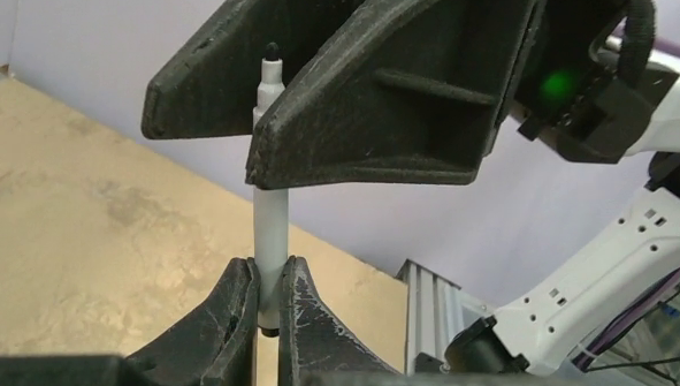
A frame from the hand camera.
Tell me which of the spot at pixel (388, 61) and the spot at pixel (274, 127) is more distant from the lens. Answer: the spot at pixel (388, 61)
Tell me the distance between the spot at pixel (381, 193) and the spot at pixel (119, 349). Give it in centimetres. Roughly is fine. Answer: 45 cm
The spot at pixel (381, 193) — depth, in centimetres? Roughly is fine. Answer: 78 cm
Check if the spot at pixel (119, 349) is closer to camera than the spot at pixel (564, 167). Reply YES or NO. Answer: YES
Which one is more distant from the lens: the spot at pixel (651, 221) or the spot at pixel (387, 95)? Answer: the spot at pixel (651, 221)
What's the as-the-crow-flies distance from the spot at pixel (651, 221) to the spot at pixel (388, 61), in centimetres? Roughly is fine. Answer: 42 cm
